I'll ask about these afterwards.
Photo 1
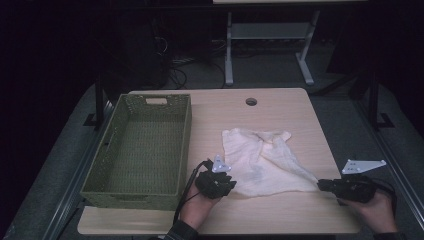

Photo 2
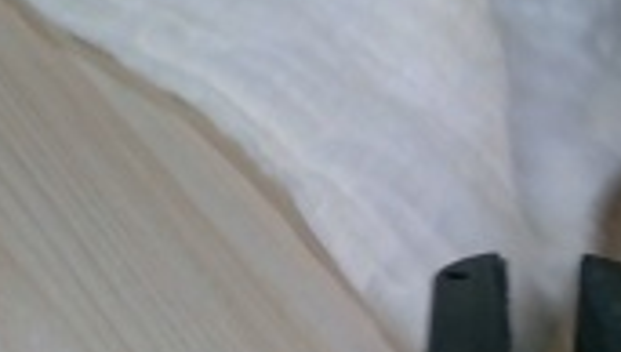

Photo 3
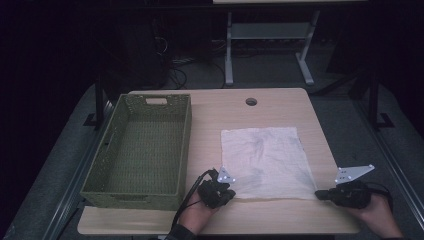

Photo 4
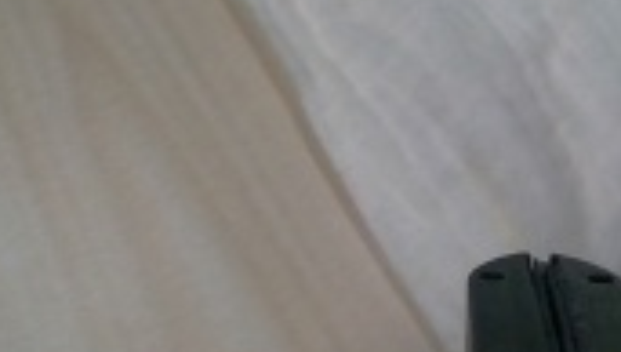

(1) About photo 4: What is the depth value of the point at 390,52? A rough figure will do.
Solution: The camera is 0.14 m from the point at 390,52.
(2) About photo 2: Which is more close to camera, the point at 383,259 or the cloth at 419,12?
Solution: The nearer one is the point at 383,259.
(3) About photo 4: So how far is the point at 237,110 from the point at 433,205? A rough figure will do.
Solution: Straight line: 0.04 m.
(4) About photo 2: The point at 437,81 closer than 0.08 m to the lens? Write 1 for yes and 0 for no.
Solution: 0
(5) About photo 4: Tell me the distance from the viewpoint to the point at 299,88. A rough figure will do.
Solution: Roughly 0.14 m from the viewpoint.
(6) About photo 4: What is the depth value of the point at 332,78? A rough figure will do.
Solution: About 0.14 m.
